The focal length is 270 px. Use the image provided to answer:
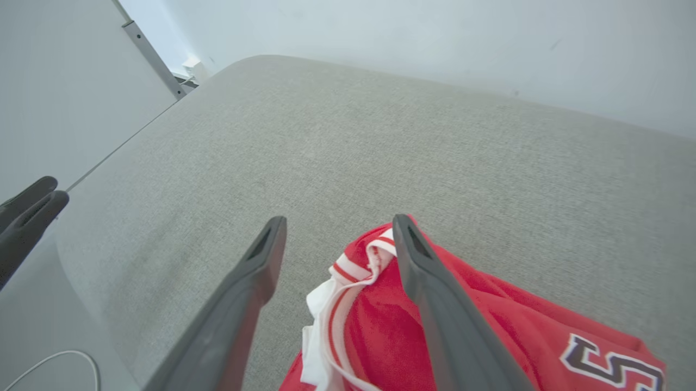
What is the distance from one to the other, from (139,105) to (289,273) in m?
1.047

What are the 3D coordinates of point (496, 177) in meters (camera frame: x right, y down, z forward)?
(0.141, -0.037, 0.252)

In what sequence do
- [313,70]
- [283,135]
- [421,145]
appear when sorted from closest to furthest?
[421,145]
[283,135]
[313,70]

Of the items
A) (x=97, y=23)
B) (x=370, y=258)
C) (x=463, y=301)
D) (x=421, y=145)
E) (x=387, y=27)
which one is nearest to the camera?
(x=463, y=301)

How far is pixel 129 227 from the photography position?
32.5 centimetres

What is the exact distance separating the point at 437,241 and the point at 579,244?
0.107m

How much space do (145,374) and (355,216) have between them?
0.234 m

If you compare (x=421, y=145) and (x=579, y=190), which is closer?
(x=579, y=190)

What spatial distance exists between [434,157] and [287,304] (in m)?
0.203

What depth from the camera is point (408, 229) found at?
0.100 m

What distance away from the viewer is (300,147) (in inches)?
12.63

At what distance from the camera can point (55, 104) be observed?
0.703 m

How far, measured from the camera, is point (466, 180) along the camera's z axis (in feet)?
0.838

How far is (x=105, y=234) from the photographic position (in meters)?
0.332

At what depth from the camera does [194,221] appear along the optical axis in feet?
0.981

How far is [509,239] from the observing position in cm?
21.6

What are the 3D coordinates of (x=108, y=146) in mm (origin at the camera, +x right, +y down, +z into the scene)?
(-784, -227, 848)

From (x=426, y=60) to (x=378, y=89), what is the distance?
0.728 feet

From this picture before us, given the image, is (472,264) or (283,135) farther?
(283,135)

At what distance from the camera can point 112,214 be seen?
345 millimetres

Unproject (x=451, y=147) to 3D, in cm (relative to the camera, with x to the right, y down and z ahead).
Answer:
(10.9, -7.2, 28.1)

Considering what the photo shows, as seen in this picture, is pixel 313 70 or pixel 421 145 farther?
pixel 313 70

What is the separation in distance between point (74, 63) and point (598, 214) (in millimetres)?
1200
